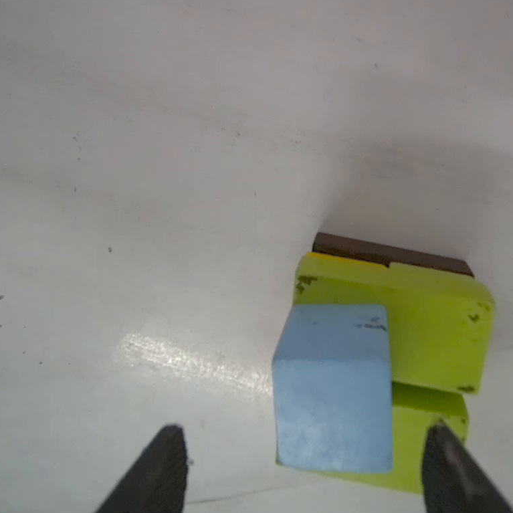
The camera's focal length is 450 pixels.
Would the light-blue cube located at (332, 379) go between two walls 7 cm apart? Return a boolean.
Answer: True
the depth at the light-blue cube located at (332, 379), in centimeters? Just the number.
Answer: 10.9
